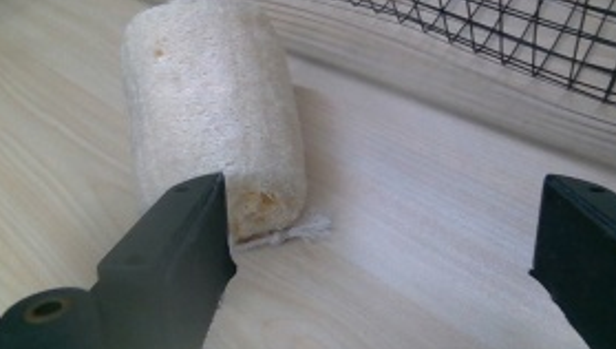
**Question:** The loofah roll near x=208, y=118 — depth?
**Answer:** approx. 15.6 cm

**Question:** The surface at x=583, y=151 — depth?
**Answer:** approx. 16.3 cm

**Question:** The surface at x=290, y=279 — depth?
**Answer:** approx. 18.5 cm

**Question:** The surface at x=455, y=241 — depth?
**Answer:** approx. 16.7 cm

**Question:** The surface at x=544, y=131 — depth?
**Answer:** approx. 17.1 cm

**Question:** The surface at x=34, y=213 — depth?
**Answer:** approx. 25.1 cm

